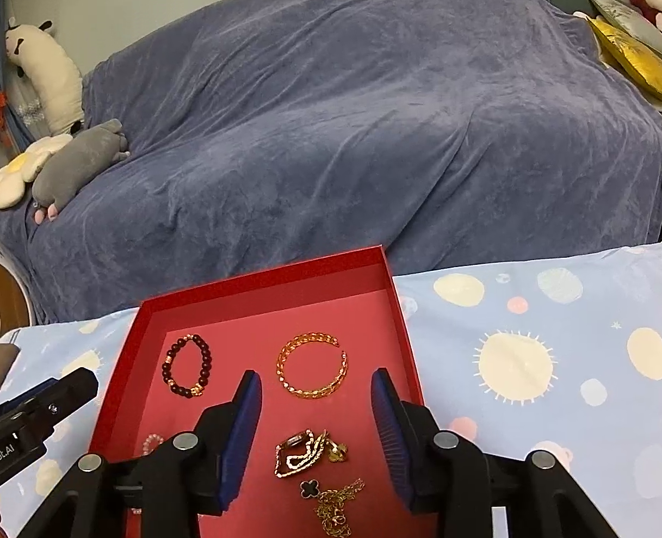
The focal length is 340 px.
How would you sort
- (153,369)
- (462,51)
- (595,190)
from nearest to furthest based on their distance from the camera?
(153,369)
(595,190)
(462,51)

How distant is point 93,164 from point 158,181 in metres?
0.45

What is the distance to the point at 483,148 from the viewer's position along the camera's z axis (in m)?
0.63

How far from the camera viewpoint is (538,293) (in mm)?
264

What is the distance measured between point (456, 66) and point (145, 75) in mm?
1178

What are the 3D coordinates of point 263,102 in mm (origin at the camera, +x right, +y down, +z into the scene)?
(-203, -518, 933)

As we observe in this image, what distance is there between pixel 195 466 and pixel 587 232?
0.89 meters

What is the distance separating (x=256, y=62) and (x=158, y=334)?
952 millimetres

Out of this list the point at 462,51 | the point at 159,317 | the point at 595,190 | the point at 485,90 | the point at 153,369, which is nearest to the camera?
the point at 153,369

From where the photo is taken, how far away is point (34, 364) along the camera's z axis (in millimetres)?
329

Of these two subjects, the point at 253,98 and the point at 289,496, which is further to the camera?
the point at 253,98

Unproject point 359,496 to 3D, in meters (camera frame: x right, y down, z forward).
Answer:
(0.019, 0.141, 0.174)

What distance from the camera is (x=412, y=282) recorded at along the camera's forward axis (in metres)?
0.31

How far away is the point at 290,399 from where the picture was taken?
0.24 m

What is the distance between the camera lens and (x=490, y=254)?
2.293ft

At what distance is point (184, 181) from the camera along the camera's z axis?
0.73 metres

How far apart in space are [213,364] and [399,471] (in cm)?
24.6

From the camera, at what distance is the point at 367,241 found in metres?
0.73

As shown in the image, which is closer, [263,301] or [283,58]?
[263,301]

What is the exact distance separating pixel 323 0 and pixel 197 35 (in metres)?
0.50

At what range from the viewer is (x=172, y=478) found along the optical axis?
56mm

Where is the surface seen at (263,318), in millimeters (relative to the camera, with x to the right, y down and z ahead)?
(-64, 46, 310)
